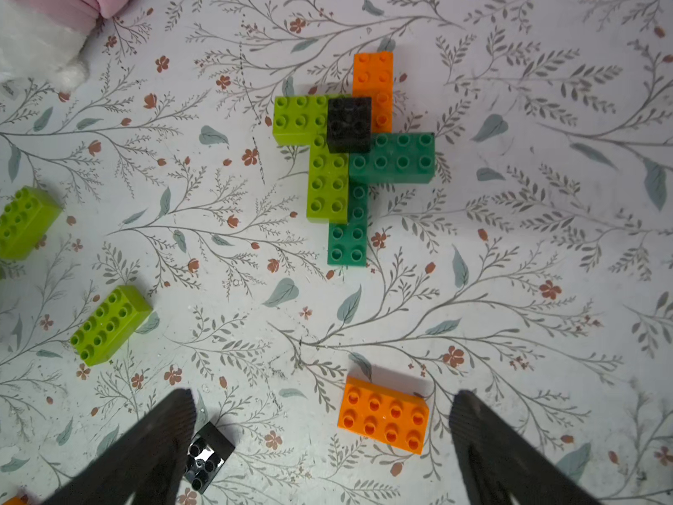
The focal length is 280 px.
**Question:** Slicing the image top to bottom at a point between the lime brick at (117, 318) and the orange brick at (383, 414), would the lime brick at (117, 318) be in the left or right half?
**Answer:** Left

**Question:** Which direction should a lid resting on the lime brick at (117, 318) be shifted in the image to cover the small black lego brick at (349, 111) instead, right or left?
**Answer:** Right

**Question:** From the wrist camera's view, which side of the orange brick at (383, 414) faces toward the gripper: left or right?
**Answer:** Left

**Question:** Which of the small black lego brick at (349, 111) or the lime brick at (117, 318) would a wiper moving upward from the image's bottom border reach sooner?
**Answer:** The lime brick

